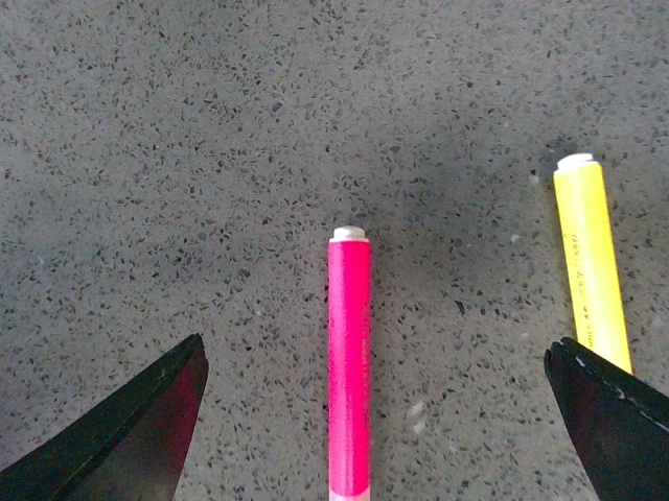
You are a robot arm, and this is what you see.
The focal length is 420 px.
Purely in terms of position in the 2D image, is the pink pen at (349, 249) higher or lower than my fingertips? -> higher
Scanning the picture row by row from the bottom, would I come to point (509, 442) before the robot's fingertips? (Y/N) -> Y
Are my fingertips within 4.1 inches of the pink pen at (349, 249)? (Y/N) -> Y
